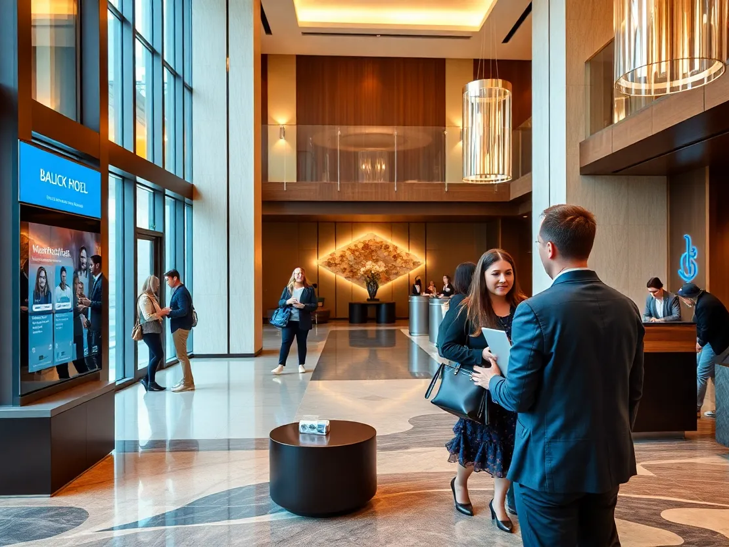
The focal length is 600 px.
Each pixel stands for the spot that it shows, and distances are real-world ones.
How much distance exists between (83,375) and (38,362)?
75 cm

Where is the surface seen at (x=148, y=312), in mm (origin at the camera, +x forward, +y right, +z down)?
(7753, -2778, 504)

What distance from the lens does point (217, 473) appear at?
4.69 meters

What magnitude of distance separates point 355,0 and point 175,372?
1105 cm

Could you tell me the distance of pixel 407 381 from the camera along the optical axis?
868 cm

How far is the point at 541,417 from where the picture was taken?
192cm

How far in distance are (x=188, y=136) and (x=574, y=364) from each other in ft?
35.5

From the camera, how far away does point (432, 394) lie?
7408mm

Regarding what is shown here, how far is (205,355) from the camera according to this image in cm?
1142

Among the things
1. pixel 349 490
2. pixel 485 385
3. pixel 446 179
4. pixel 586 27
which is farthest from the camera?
pixel 446 179

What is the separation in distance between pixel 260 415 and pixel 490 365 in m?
3.95

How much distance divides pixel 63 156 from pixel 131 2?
208 inches

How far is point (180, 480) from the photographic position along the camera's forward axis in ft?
14.9

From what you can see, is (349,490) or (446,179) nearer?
(349,490)

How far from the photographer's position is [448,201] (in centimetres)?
1578

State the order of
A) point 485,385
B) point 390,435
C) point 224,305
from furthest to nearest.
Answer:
point 224,305, point 390,435, point 485,385

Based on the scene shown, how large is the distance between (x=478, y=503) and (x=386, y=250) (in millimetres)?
17314

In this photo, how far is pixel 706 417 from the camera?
6386 mm

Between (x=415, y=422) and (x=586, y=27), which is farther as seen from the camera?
(x=586, y=27)

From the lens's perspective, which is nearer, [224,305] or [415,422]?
[415,422]

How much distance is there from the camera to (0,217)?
4306 millimetres

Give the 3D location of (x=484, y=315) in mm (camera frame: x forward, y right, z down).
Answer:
(3335, 676, 235)

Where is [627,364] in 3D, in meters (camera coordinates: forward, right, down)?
(1.93, 0.86, 0.30)
